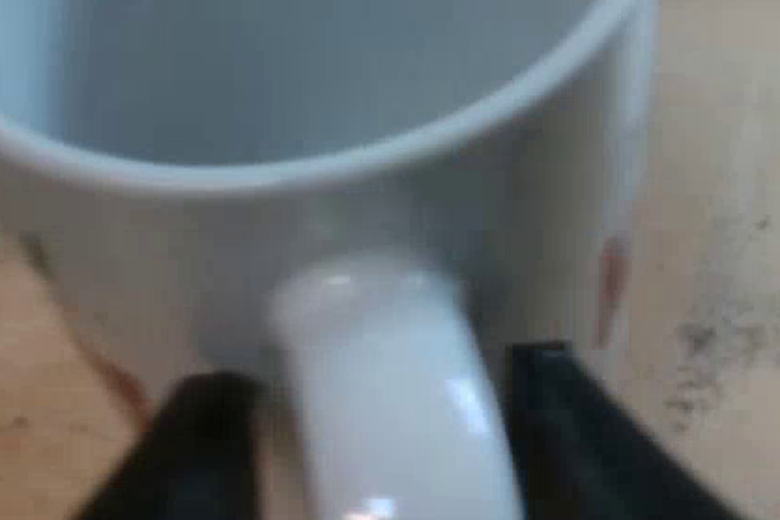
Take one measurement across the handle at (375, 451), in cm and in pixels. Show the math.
Real size ≈ 1.7 cm
Endpoints: (304, 467), (503, 423)
Size in the image = √((503 - 304)² + (467 - 423)²) = 204 px
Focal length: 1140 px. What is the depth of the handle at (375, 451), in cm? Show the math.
Distance = focal length · real size / size in the image = 1140 · 1.7 / 204 = 9.5 cm
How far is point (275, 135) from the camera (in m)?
0.184
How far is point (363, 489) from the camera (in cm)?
9.3
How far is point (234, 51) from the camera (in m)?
0.174
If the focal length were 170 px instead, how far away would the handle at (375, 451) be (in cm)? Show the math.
Distance = focal length · real size / size in the image = 170 · 1.7 / 204 = 1.4 cm
